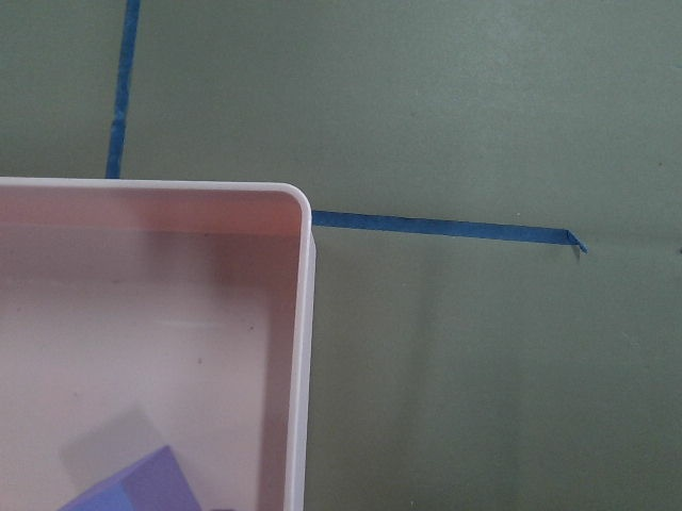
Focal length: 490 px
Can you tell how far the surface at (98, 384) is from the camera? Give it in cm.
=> 32.7 centimetres
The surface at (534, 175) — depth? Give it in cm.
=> 32.4 centimetres
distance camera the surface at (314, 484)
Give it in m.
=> 0.313 metres
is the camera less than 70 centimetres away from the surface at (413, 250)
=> yes
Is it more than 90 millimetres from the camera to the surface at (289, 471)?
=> yes
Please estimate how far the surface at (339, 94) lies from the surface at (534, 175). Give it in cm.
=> 14.1 centimetres
